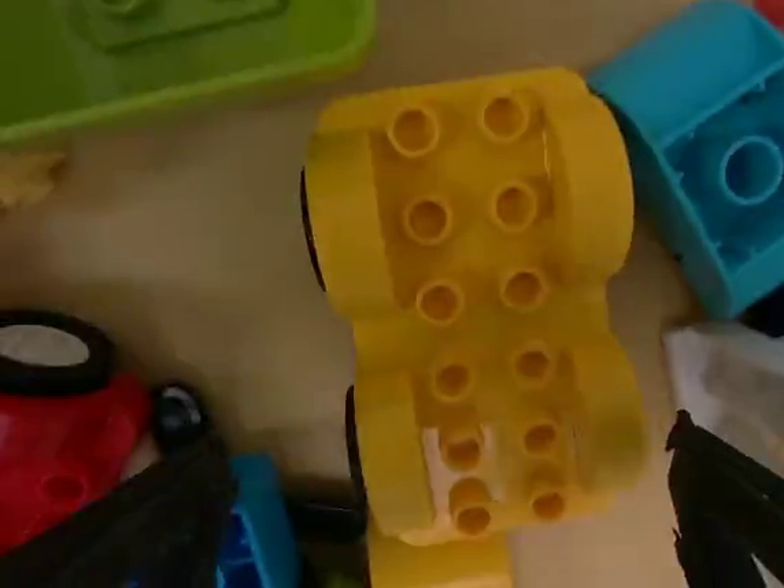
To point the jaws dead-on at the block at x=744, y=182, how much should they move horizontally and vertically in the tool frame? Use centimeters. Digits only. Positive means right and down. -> (6.2, -3.9)
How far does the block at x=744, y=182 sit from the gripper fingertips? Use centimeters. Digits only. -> 8.2
